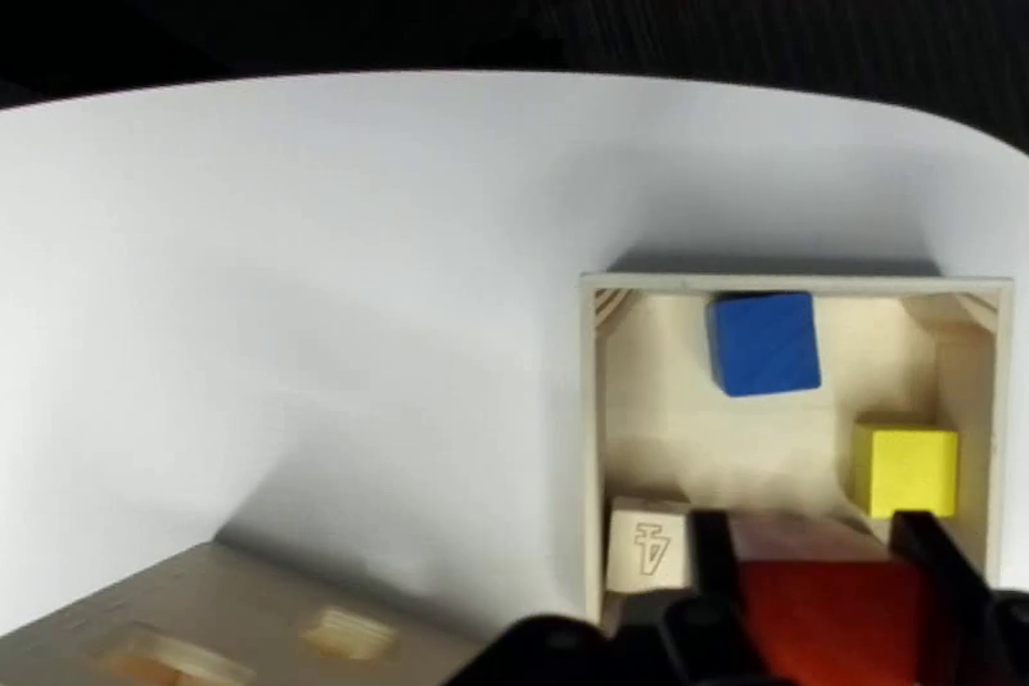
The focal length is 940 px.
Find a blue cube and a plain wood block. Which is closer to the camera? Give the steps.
Blue cube: pixel (766, 344), depth ~ 29.5 cm
Plain wood block: pixel (649, 549), depth ~ 32.6 cm
Comparison: 29.5 < 32.6
Answer: blue cube
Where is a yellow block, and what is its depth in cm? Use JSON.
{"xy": [910, 473], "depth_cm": 32.7}
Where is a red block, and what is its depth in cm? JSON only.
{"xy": [834, 642], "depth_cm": 14.6}
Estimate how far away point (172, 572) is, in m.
0.317
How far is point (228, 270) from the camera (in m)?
0.346
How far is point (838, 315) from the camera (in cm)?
34.9
